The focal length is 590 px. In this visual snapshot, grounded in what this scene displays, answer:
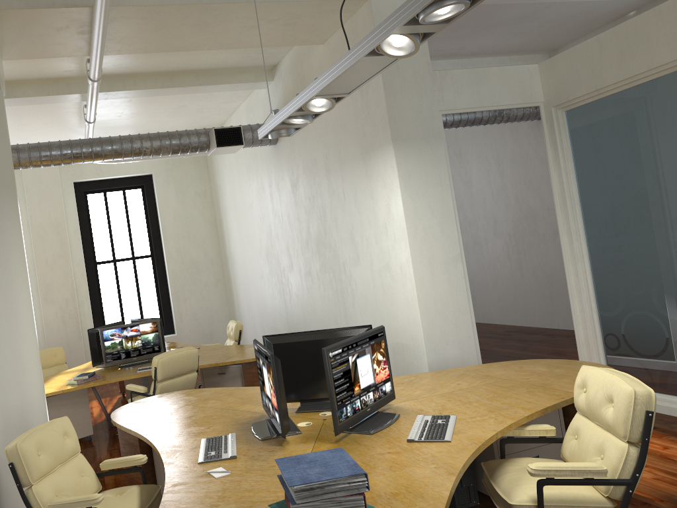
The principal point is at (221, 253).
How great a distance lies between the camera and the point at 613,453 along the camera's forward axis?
9.16 ft

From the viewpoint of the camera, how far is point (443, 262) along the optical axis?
554cm

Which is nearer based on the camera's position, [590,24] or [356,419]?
[356,419]

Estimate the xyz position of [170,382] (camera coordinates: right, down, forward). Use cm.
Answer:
(-55, 140, 640)

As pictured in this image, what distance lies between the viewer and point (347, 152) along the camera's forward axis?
20.8ft

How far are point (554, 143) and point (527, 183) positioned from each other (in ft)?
15.1

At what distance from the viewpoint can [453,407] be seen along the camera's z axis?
12.3 feet

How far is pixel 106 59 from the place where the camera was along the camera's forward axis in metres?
6.82

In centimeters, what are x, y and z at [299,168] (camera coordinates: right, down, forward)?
(102, -112, 764)

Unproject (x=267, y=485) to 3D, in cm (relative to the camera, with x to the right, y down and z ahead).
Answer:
(23, 114, 289)

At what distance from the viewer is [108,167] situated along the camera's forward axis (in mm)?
11691

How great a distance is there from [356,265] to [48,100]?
4396 millimetres

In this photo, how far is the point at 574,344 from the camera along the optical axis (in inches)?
332

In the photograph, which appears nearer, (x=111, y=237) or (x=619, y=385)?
(x=619, y=385)

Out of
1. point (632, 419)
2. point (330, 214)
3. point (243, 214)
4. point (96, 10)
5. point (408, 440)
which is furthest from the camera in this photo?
point (243, 214)

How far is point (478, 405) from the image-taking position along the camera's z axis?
3715mm

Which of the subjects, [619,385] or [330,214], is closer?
[619,385]

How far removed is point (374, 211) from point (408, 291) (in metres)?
0.91

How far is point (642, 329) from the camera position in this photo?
5321 millimetres

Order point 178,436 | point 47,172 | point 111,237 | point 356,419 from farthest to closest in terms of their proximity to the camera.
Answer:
1. point 111,237
2. point 47,172
3. point 178,436
4. point 356,419

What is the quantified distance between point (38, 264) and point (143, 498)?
8089 millimetres

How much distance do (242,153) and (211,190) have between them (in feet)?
7.82

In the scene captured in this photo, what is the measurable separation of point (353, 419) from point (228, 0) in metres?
3.69
